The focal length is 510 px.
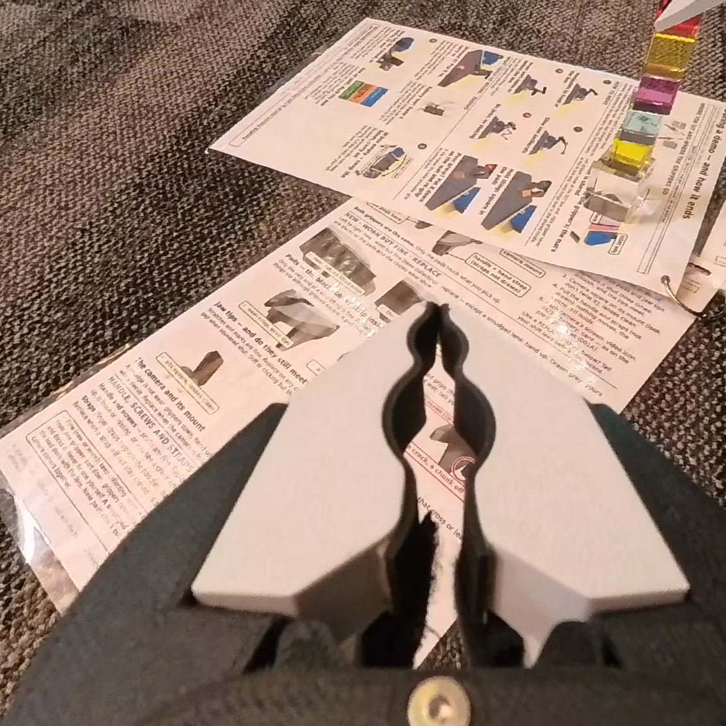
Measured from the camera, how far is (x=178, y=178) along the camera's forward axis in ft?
1.624

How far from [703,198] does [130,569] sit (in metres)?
0.476

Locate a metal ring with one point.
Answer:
(686, 301)

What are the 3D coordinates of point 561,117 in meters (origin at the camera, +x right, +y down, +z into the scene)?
(0.195, -0.238, 0.473)

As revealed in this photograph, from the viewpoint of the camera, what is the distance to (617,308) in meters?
0.346

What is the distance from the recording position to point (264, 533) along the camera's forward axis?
7.5 cm

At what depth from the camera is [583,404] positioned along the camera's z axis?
0.092 m

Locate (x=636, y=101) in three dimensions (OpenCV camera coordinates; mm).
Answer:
(184, -175, 317)

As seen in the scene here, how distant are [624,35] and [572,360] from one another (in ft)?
1.484

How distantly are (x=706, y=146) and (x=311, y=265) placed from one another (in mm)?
370

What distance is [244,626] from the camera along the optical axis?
64mm

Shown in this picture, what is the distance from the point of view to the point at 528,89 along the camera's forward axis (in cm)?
50.4

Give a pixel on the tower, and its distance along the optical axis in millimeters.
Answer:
[646, 115], 324 millimeters

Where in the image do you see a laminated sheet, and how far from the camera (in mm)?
(470, 139), 475 mm

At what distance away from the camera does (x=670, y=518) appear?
6.8 centimetres

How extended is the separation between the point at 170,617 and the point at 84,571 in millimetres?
287

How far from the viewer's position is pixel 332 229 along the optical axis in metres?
0.431
